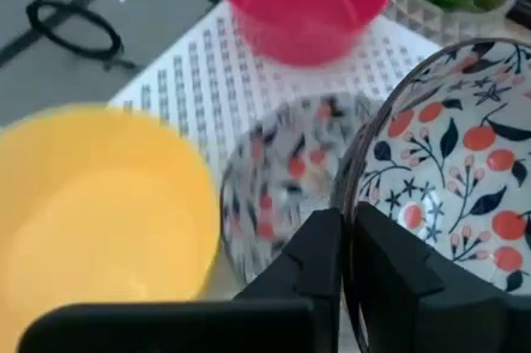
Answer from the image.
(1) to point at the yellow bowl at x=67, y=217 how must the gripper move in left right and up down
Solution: 12.4cm left, then 3.9cm down
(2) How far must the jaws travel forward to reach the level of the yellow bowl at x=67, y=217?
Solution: about 6.6cm
